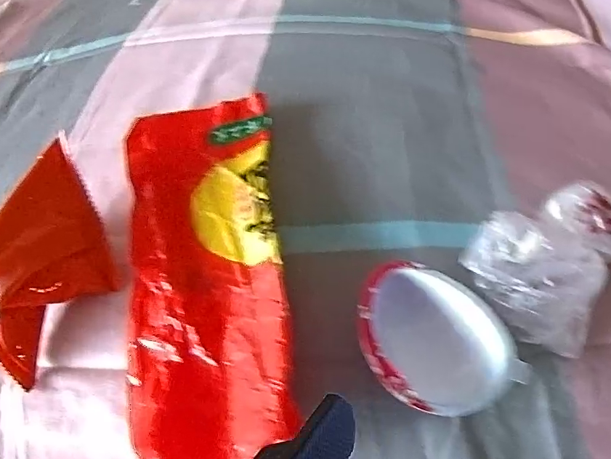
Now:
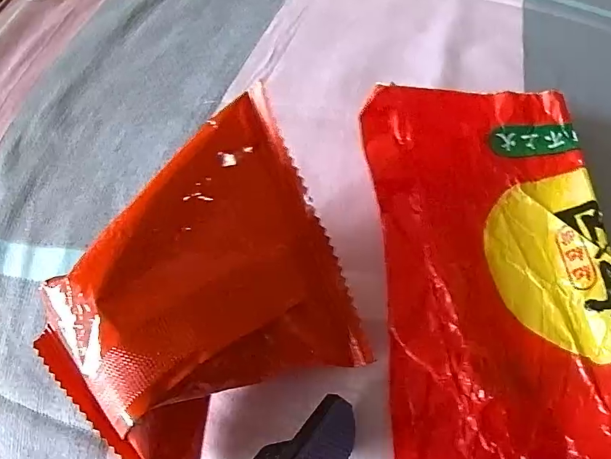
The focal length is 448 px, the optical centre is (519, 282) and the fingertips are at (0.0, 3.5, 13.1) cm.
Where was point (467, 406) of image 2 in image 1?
[166, 302]
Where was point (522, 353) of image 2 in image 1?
[203, 266]
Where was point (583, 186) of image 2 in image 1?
[262, 153]
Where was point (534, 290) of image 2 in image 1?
[217, 226]
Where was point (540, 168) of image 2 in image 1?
[238, 147]
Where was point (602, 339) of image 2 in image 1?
[252, 248]
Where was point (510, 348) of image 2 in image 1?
[197, 264]
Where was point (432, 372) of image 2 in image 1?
[149, 284]
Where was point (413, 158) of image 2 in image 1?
[155, 159]
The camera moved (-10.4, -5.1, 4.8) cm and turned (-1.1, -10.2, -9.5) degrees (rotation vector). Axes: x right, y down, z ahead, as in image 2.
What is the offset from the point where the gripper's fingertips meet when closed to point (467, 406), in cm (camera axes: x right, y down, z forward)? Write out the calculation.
Same point in image 1: (166, 302)
Lens distortion: too large to triangulate
Depth ≈ 11.6 cm
Right of the camera = (x − centre x) × depth ÷ focal length = (467 − 519) × 11.6 ÷ 448 = -1.3 cm
Down from the camera = (y − centre y) × depth ÷ focal length = (406 − 282) × 11.6 ÷ 448 = 3.2 cm
From the fingertips = (right, down, depth) − fingertips = (-1.3, 3.2, 11.6) − (0.0, 3.5, 13.1) = (-1.3, -0.3, -1.5) cm
Would the fingertips close on that exact spot? yes
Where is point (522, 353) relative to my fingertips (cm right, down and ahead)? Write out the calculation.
Same point in image 1: (203, 266)
Lens distortion: too large to triangulate
Depth ≈ 13.0 cm
Right of the camera = (x − centre x) × depth ÷ focal length = (522 − 519) × 13.0 ÷ 448 = 0.1 cm
Down from the camera = (y − centre y) × depth ÷ focal length = (353 − 282) × 13.0 ÷ 448 = 2.1 cm
From the fingertips = (right, down, depth) − fingertips = (0.1, 2.1, 13.0) − (0.0, 3.5, 13.1) = (0.1, -1.4, -0.1) cm
Would the fingertips close on that exact spot? maybe
